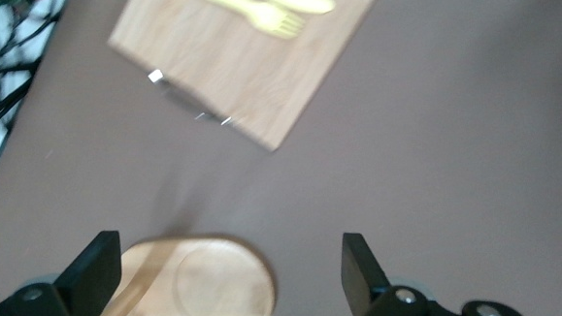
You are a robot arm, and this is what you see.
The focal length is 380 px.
Still short of the wooden cutting board near x=256, y=79 after the jaws advance 60 cm straight ahead?

no

Tell me the sideways offset of the wooden cutting board near x=256, y=79 relative to the end effector.

The left-right offset of the wooden cutting board near x=256, y=79 with respect to the end effector is 1.2 cm to the right.

